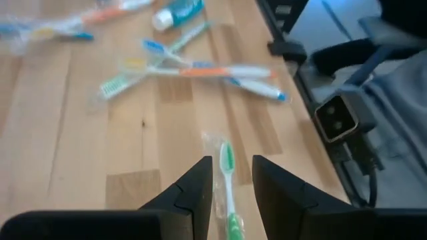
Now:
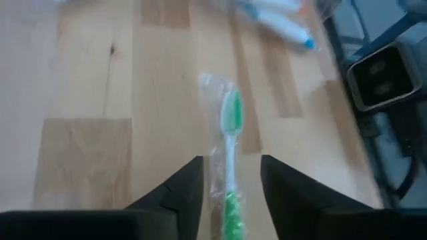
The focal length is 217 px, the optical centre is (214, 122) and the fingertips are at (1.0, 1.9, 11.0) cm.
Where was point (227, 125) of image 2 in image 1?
[224, 166]
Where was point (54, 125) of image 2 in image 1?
[112, 179]
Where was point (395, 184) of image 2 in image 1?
[365, 197]
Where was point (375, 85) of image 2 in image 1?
[333, 122]
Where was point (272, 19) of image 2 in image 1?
[251, 85]
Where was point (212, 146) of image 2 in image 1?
[215, 181]
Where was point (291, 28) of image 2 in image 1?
[266, 88]
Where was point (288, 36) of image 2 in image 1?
[264, 94]
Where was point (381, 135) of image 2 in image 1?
[349, 160]
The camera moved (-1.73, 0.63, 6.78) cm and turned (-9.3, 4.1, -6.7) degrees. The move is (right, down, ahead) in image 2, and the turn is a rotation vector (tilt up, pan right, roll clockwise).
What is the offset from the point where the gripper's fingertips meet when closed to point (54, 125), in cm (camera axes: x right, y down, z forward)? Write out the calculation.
In image 1: (112, 179)
Lens distortion: small
Corrected for the turn = (112, 179) rotated by (9.3, -4.1, 6.7) degrees = (91, 131)
Disparity in x = 91 - 54 = 37 px
Pixels from centre = 91 - 214 = -123 px
Depth = (focal length * move right - pixels from centre * move ahead) / disparity = (217 * (-1.73) - (-123) * 6.78) / 37 = (-375.41 - (-833.94)) / 37 = 458.53 / 37 = 12.4 cm
Right of the camera ~ -9.3 cm
Down from the camera ~ 0.2 cm
From the fingertips = (right, down, depth) - fingertips = (-9.3, 0.2, 12.4) - (1.0, 1.9, 11.0) = (-10.3, -1.7, 1.4) cm
Between the fingers? no
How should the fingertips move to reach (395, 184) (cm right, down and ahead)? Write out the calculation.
In image 1: (365, 197)
Lens distortion: small
Corrected for the turn = (365, 197) rotated by (9.3, -4.1, 6.7) degrees = (330, 172)
Disparity in x = 330 - 395 = -65 px
Pixels from centre = 330 - 214 = 116 px
Depth = (focal length * move right - pixels from centre * move ahead) / disparity = (217 * (-1.73) - 116 * 6.78) / (-65) = (-375.41 - 786.48) / (-65) = -1161.89 / (-65) = 17.9 cm
Right of the camera ~ 15.1 cm
Down from the camera ~ 5.2 cm
From the fingertips = (right, down, depth) - fingertips = (15.1, 5.2, 17.9) - (1.0, 1.9, 11.0) = (14.1, 3.3, 6.9) cm
Between the fingers? no
